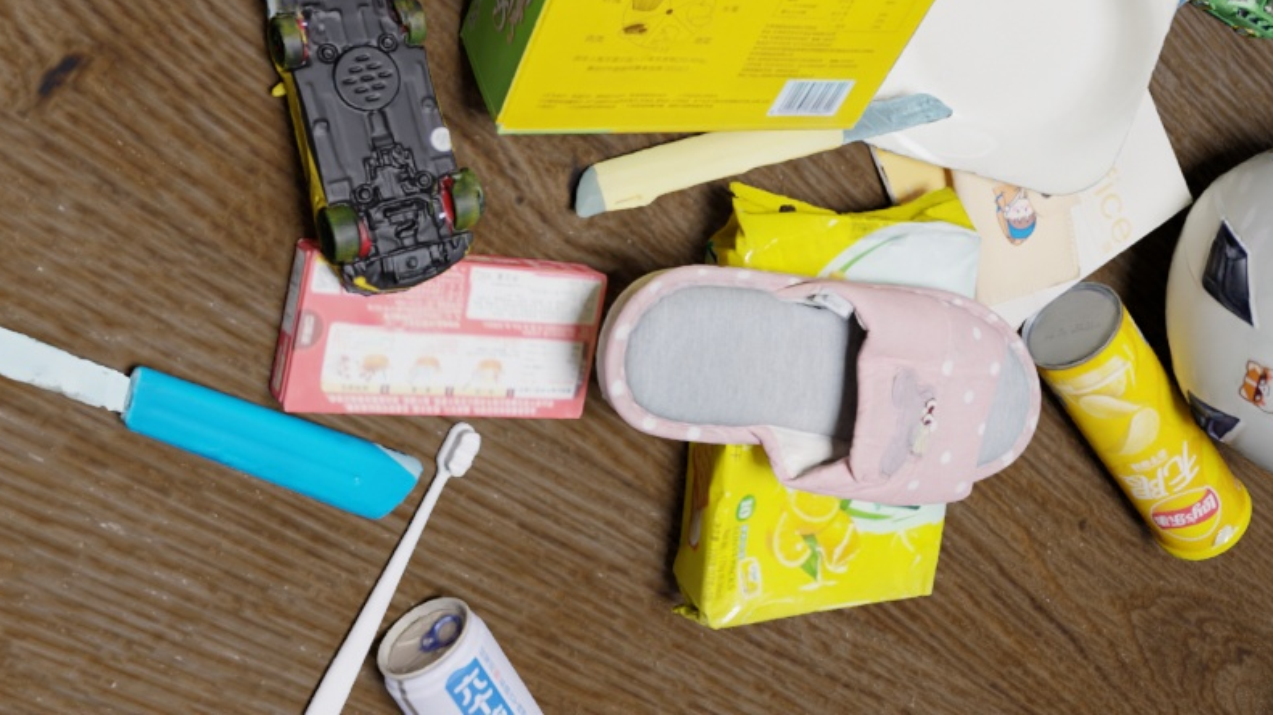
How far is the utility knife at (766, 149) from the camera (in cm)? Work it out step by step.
Opposite edges: (574, 199), (935, 96)
True span across the view: about 19.7 cm
Apparent span = sqrt((935 - 574)^2 + (199 - 96)^2) = 375 px
Focal length: about 1480 px
Depth = focal length * true span / apparent span = 1480 * 19.7 / 375 = 77.7 cm
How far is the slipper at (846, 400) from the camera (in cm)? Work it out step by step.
Opposite edges: (594, 362), (1038, 412)
True span across the view: about 22.5 cm
Apparent span = sqrt((1038 - 594)^2 + (412 - 362)^2) = 447 px
Depth = focal length * true span / apparent span = 1480 * 22.5 / 447 = 74.5 cm
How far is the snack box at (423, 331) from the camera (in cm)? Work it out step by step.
Opposite edges: (278, 327), (593, 353)
True span across the view: about 15.1 cm
Apparent span = sqrt((593 - 278)^2 + (353 - 327)^2) = 316 px
Depth = focal length * true span / apparent span = 1480 * 15.1 / 316 = 70.7 cm
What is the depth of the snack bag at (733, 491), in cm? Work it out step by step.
Opposite edges: (778, 193), (733, 627)
True span across the view: about 24.0 cm
Apparent span = sqrt((778 - 733)^2 + (627 - 193)^2) = 436 px
Depth = focal length * true span / apparent span = 1480 * 24.0 / 436 = 81.5 cm
